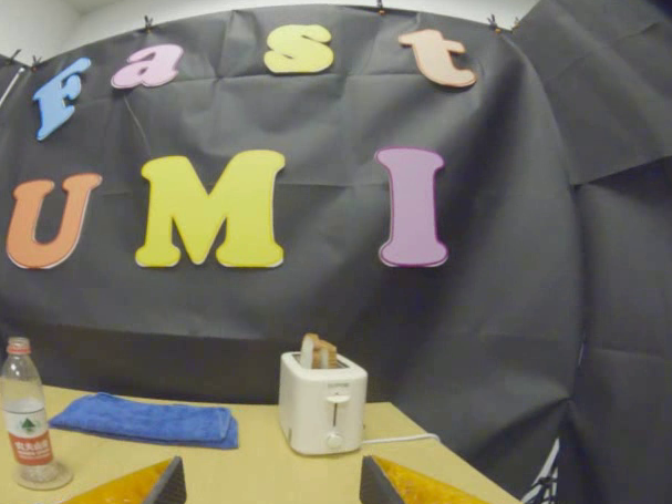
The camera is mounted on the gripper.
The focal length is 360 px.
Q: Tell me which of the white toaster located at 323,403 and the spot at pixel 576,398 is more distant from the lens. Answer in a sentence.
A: That would be the spot at pixel 576,398.
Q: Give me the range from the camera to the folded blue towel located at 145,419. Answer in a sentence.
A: It's about 54.0 cm away.
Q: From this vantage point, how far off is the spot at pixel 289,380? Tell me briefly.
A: 58.9 cm.
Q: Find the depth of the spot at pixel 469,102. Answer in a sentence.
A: It's about 81.9 cm away.
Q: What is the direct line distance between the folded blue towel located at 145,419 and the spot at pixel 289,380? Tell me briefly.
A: Straight line: 30.0 cm.
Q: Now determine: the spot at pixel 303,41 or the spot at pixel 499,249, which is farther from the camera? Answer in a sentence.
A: The spot at pixel 303,41 is the farther one.
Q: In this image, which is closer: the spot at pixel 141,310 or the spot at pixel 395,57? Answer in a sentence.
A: The spot at pixel 141,310 sits closer.
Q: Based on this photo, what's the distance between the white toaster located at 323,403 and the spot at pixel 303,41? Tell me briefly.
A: About 105.9 cm.
